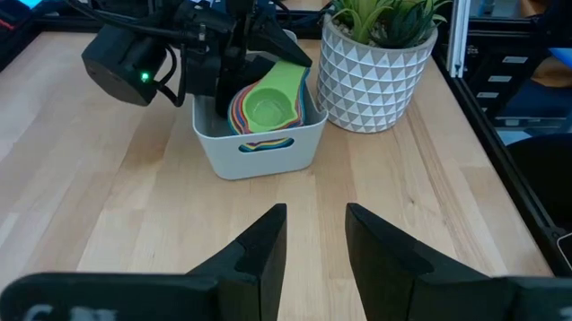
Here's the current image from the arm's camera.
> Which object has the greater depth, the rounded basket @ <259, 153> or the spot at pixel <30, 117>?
The spot at pixel <30, 117>.
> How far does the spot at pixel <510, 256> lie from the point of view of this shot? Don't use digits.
Thirty centimetres.
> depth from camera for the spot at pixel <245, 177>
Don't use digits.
Thirty-four centimetres.
